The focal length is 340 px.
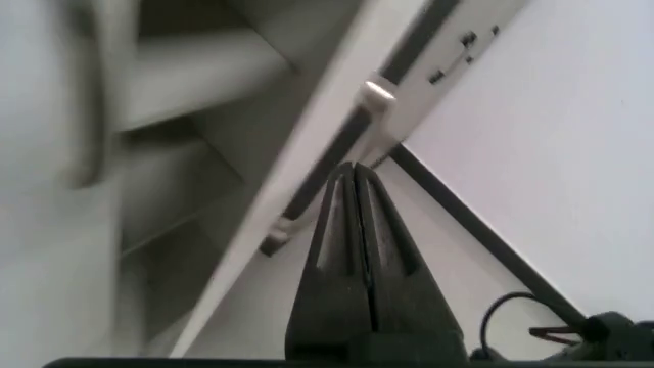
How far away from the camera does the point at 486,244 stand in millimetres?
1063

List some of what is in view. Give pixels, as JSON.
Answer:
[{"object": "cabinet", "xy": [194, 83]}]
